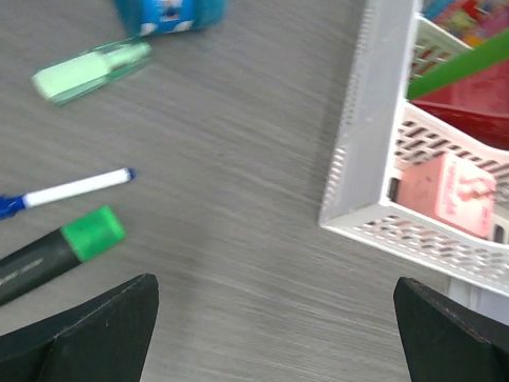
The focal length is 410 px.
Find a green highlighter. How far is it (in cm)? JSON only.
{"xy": [70, 79], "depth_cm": 28.5}
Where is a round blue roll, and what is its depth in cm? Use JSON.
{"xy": [151, 7], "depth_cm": 27.8}
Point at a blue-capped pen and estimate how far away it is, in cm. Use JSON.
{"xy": [0, 207], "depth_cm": 25.7}
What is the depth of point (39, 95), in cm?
28.7
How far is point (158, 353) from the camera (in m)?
0.29
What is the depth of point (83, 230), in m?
0.27
